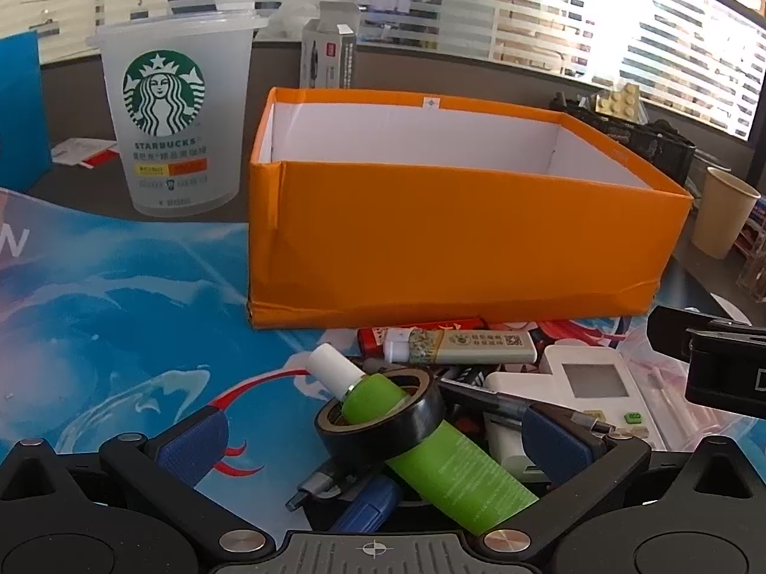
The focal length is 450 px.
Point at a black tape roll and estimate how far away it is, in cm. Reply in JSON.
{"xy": [369, 443], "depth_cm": 16.2}
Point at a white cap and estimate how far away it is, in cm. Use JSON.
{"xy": [330, 366], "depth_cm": 19.2}
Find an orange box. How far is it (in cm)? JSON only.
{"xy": [397, 208], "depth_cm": 22.3}
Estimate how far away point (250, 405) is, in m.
0.22
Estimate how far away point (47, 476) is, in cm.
6.8
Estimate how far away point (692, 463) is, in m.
0.07
